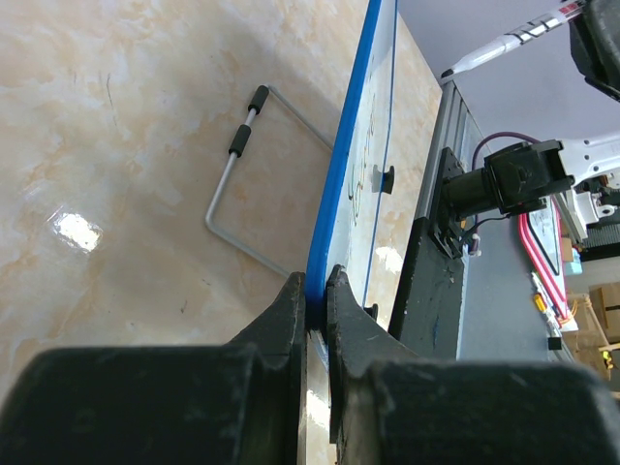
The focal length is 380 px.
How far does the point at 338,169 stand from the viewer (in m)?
0.130

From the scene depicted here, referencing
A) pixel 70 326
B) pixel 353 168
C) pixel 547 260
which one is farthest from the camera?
pixel 547 260

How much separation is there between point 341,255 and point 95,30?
207 millimetres

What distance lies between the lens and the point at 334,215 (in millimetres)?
122

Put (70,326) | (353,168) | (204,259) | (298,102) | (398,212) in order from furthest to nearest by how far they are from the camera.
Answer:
(398,212)
(298,102)
(204,259)
(70,326)
(353,168)

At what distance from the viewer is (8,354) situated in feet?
0.528

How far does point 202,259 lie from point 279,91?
0.175 m

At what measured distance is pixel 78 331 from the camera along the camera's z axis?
18.2cm

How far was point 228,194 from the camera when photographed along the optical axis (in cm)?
27.0

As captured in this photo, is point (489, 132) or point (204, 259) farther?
point (489, 132)

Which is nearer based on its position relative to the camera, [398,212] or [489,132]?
[398,212]

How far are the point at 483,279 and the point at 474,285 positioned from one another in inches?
2.01

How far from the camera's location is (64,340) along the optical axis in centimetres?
17.7

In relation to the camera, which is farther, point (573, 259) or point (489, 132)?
point (573, 259)

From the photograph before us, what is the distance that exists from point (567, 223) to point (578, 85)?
2.627 feet

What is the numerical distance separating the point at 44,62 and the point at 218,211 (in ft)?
0.409

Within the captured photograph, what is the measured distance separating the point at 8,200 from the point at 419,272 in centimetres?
38.9

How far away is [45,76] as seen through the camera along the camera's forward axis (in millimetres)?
197

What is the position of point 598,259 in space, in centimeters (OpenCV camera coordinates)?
(170.2, 15.6, 224.7)

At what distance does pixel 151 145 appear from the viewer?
0.234 m

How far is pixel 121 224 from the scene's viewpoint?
8.23 inches

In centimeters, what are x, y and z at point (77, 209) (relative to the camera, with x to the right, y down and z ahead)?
(-12.3, -1.2, 19.4)

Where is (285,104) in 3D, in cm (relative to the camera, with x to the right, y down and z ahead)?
(-2.7, -11.7, 34.2)
